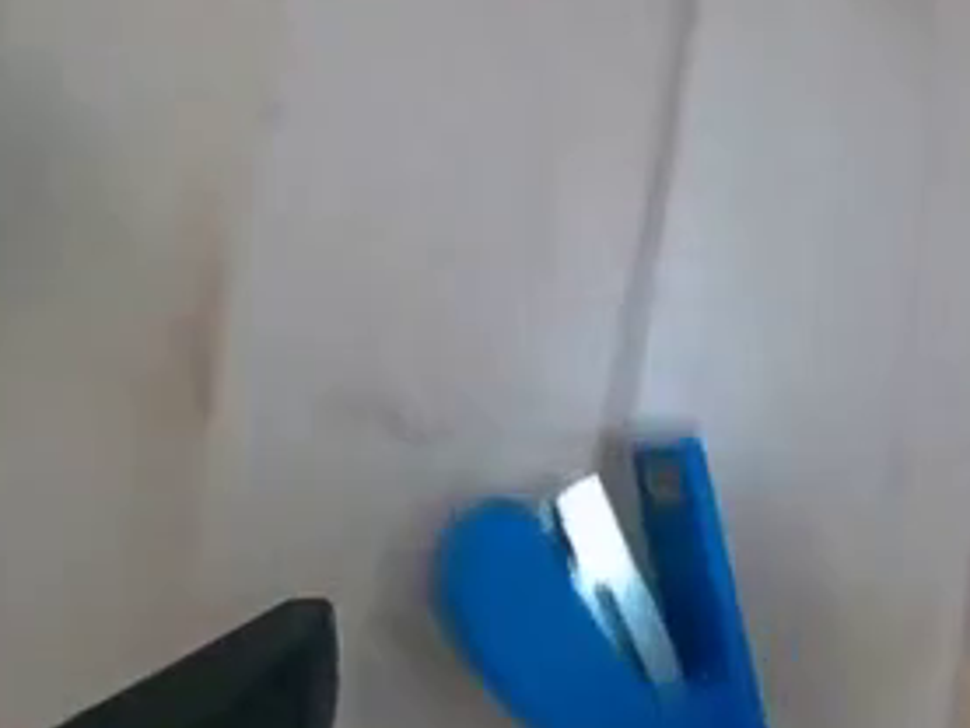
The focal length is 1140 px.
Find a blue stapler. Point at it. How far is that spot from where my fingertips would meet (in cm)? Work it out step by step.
Where the fingertips would meet: pixel (680, 652), depth: about 10.9 cm
Blue stapler: pixel (611, 656), depth: about 11.4 cm
Ahead = object depth - fingertip depth = 11.4 - 10.9 = 0.5 cm
Right of the fingertips: about -0.6 cm
Down from the fingertips: about 0.1 cm
Total distance = sqrt(ahead^2 + right^2 + down^2) = sqrt(0.5^2 + (-0.6)^2 + 0.1^2) = 0.8 cm
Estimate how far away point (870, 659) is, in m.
0.13
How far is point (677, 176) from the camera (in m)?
0.12
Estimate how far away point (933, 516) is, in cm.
13.3
